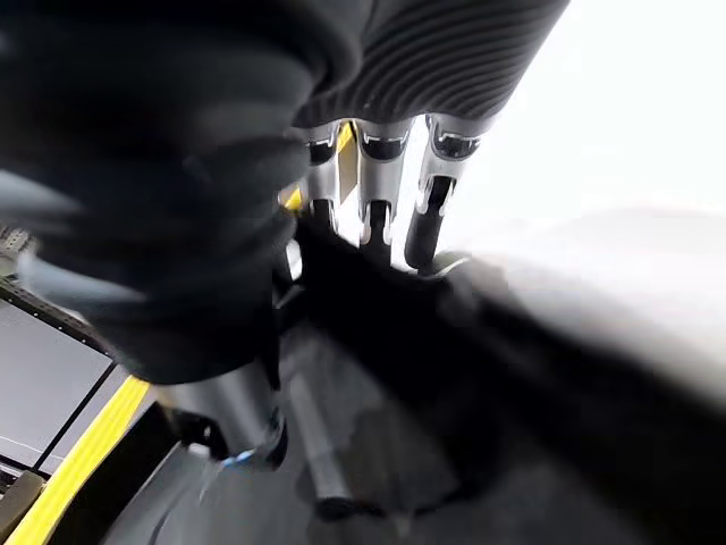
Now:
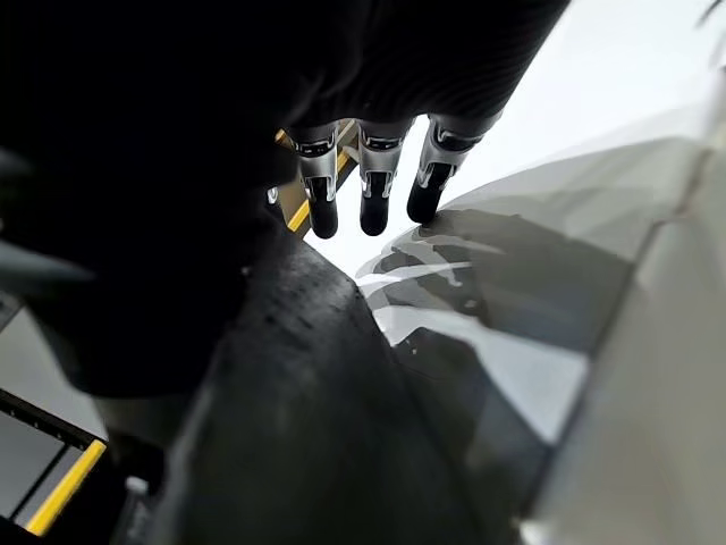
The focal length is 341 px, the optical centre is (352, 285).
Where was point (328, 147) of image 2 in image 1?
on the gripper
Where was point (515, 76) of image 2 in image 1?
on the gripper
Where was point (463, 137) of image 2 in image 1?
on the gripper
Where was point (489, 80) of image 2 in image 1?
on the gripper
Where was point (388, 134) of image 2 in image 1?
on the gripper
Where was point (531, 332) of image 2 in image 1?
out of view
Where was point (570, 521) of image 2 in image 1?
out of view
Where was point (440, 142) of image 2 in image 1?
on the gripper
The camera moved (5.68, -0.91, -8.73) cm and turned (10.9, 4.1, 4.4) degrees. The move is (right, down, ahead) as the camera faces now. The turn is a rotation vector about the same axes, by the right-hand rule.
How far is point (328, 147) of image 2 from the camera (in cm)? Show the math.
Same point in image 1: it moves with the camera, so can't triangulate
Depth ≈ 12.0 cm
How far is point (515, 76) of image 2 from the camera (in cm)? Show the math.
Same point in image 1: it moves with the camera, so can't triangulate
Depth ≈ 6.9 cm
